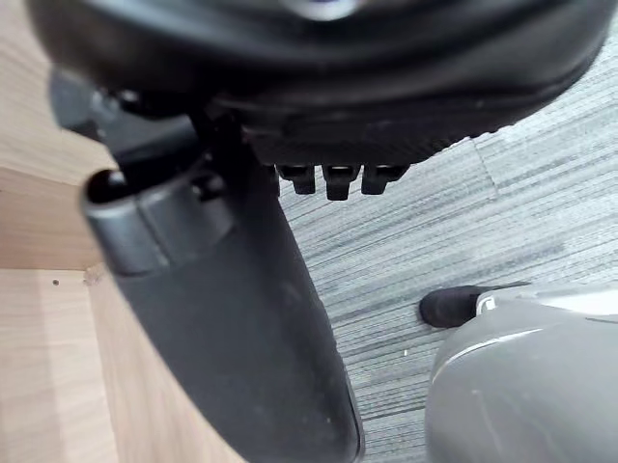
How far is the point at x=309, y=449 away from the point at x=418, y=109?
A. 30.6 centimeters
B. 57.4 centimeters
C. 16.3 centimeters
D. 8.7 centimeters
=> D
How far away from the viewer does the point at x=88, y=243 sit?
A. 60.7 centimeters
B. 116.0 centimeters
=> A
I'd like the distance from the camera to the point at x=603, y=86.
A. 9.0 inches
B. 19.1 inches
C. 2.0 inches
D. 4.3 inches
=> B
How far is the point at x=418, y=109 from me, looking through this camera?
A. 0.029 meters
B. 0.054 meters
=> B
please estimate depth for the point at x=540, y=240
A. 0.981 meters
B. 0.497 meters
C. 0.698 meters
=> B
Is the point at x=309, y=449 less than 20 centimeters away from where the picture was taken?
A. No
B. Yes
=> B
